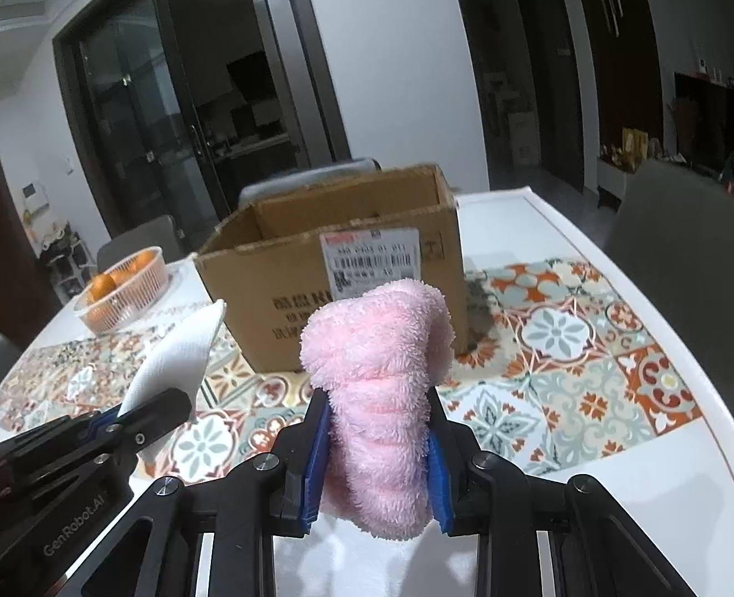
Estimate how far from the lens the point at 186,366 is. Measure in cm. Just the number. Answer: 15.0
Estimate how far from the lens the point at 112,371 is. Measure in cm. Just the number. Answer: 44.0
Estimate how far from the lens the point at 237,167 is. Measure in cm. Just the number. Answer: 329.6
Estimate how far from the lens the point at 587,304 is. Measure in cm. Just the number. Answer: 32.9
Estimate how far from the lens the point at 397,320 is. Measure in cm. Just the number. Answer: 10.3
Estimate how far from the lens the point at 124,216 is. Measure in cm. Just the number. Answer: 171.7
